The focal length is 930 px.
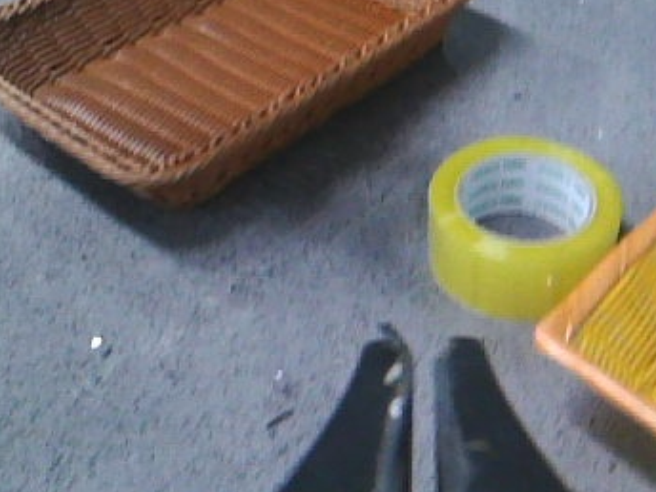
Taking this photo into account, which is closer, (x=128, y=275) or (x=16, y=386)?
(x=16, y=386)

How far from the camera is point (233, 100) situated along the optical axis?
2.205 ft

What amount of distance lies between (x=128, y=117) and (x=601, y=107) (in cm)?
33.7

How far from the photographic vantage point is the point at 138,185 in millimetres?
537

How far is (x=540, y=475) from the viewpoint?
83 millimetres

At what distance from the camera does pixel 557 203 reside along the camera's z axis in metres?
0.567

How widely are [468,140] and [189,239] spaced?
0.201m

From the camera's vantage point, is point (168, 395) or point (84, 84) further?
point (84, 84)

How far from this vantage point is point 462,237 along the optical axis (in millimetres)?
513

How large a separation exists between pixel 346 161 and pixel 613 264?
0.223m

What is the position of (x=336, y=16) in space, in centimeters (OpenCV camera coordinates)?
(0.6, -18.7, 74.9)

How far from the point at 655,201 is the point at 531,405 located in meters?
0.182

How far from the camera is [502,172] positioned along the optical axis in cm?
57.0

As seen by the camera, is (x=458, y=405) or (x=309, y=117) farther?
(x=309, y=117)

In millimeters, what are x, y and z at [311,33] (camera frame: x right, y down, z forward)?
(-13, -168, 732)

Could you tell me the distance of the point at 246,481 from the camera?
46.7 cm

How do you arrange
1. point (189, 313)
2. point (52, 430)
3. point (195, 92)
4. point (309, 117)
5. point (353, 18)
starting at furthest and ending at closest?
point (353, 18), point (195, 92), point (309, 117), point (189, 313), point (52, 430)

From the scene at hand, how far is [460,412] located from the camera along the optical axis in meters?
0.093

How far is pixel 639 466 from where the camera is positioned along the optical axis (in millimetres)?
452

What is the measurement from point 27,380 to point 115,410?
2.16 inches

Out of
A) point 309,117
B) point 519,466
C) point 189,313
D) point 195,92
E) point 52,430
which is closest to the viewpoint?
point 519,466

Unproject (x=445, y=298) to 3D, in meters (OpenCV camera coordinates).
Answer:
(0.068, 0.030, 0.539)

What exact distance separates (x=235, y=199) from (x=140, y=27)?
0.206m
